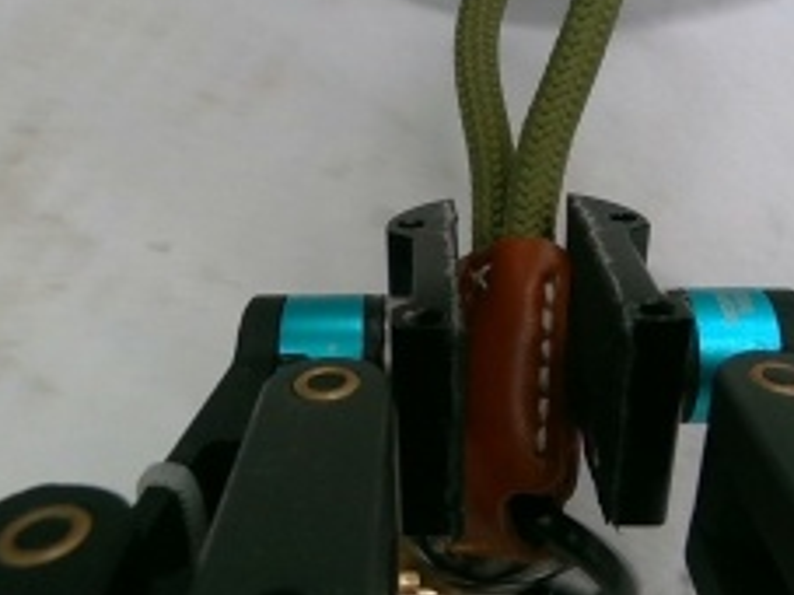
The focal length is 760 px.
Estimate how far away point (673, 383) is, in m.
0.081
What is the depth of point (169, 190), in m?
0.153
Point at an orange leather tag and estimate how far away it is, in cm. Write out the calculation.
Position in the image: (515, 274)
Endpoints: (516, 558), (521, 239)
Apparent size = sqrt((521 - 516)**2 + (558 - 239)**2) = 319 px
Real size ~ 4.0 cm
Distance = focal length * real size / apparent size = 760 * 4.0 / 319 = 9.5 cm
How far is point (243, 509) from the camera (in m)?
0.059
